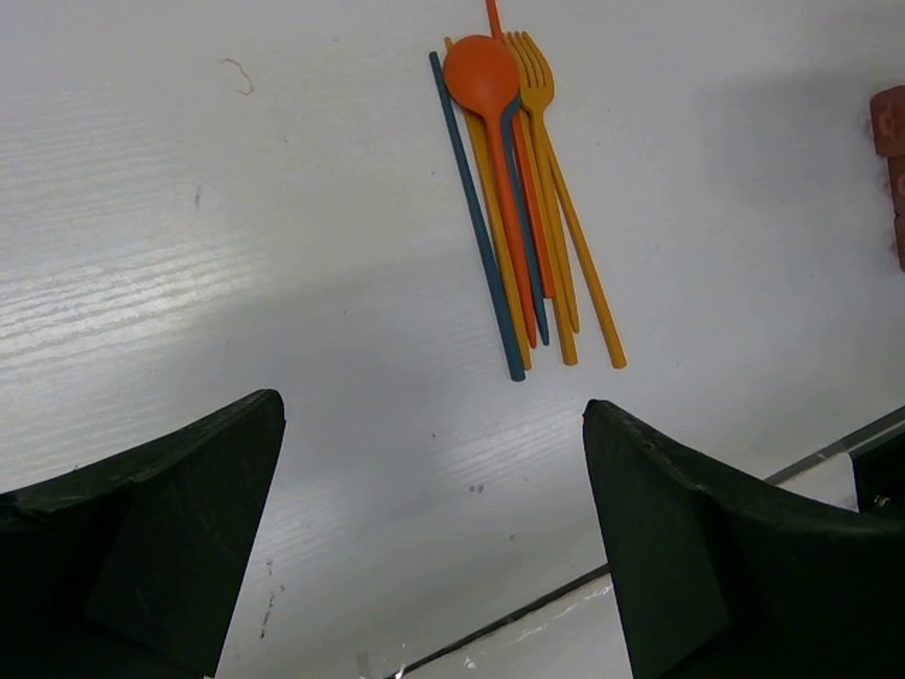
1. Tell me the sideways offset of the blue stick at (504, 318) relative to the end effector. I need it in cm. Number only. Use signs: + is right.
3.4
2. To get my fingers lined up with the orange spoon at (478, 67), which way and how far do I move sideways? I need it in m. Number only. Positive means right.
0.018
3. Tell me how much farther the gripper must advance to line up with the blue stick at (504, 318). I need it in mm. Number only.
132
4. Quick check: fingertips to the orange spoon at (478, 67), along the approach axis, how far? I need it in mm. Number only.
217
